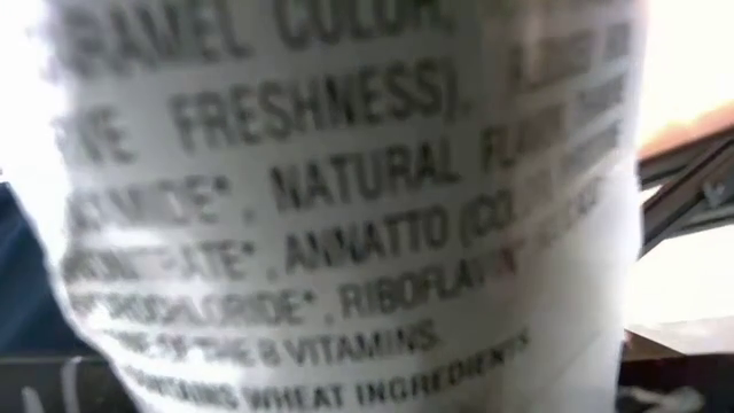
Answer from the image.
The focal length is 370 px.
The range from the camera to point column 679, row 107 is 278mm.
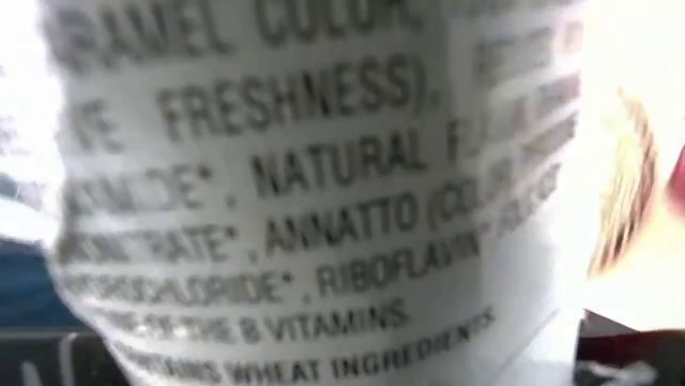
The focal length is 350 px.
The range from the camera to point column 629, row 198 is 341mm.
